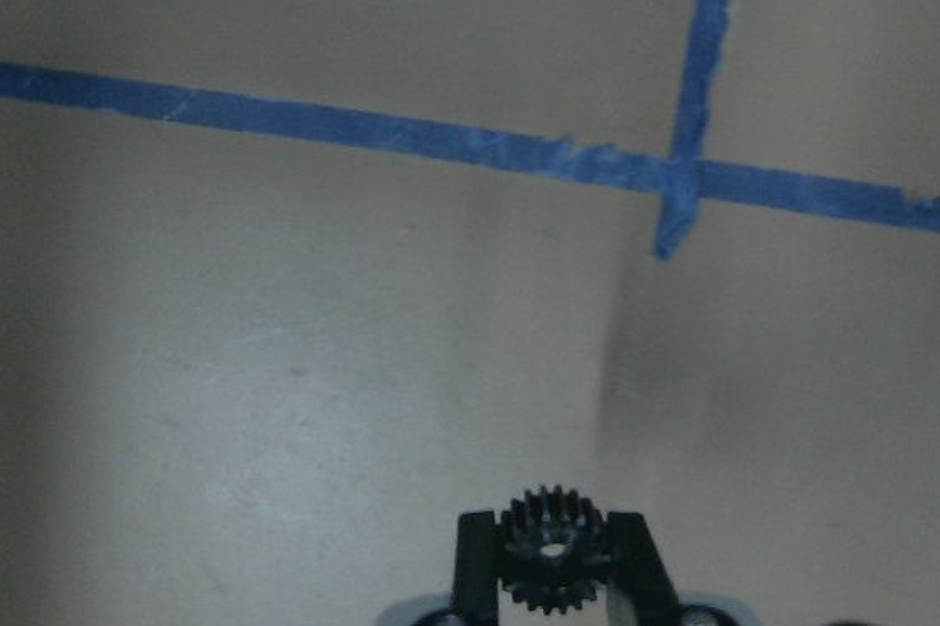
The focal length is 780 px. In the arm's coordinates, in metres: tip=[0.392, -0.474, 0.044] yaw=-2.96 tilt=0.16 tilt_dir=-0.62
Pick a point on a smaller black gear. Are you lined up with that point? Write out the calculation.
Smaller black gear: at (554, 559)
Spot straight below the gripper: (550, 562)
Gap right in the image ≈ 0.001 m
Gap up in the image ≈ 0.004 m
Image right, in the arm's axes = (cos(yaw), sin(yaw)) = (cos(-2.96), sin(-2.96)) = (-0.984, -0.181)
Image up, in the arm's axes = (-sin(yaw), cos(yaw)) = (0.181, -0.984)
Move = gap right × image right + gap up × image up = 0.001 × (-0.984, -0.181) + 0.004 × (0.181, -0.984) = (0.000, -0.004) m
New position = tip + move = (0.392, -0.474) + (0.000, -0.004) = (0.392, -0.478) m
Distance to move = √(0.000² + (-0.004)²) = 0.004 m
Lined up (within 0.02 m)? 0.004 < 0.02, so yes
